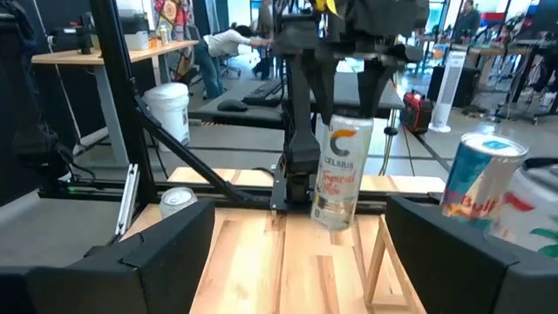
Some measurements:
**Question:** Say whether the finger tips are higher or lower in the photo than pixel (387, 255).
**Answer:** Higher

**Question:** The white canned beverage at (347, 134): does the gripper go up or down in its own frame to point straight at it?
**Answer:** Down

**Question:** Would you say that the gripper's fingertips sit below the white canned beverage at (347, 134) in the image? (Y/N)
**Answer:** Y

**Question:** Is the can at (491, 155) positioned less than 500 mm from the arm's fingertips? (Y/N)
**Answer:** Y

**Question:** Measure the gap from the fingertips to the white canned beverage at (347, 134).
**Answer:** Approx. 244 mm

